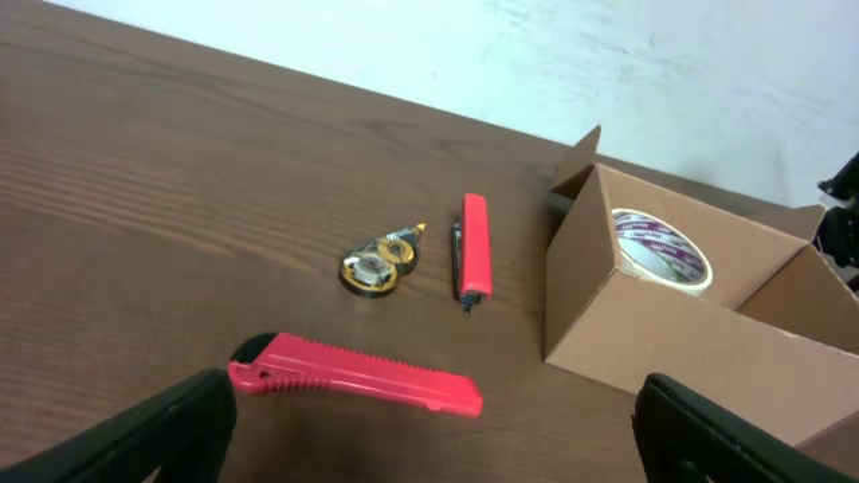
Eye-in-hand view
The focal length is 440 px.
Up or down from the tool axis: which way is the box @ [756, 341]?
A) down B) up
A) down

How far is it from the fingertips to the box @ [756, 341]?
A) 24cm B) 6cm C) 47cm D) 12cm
A) 24cm

